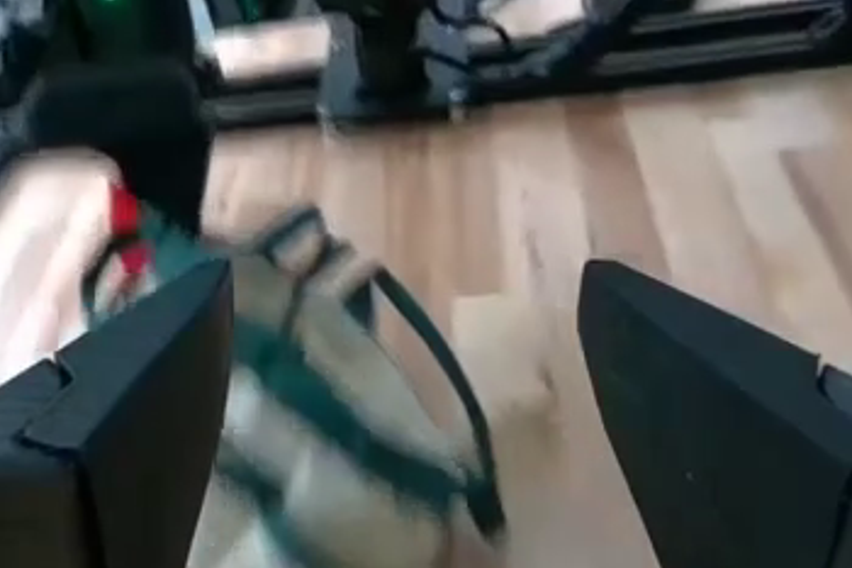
Relative to the camera, the bag at (344, 479) sits at a depth of 29.8 cm.
The planar move that aligns the end effector with the bag at (344, 479) is 0.8 cm to the left and 15.5 cm down.
